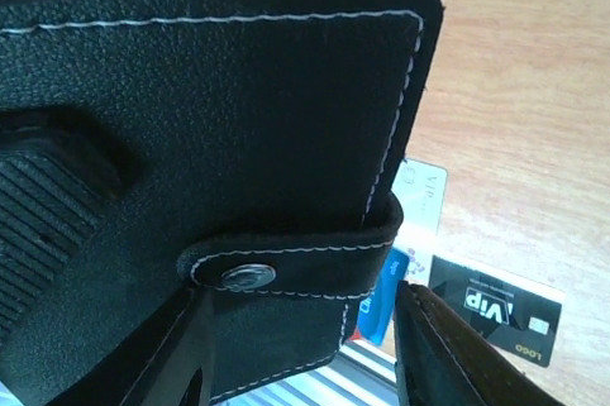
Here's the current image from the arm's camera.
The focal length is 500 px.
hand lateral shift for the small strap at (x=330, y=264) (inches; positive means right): 0.2
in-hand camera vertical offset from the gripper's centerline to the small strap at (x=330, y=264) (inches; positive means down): -0.5
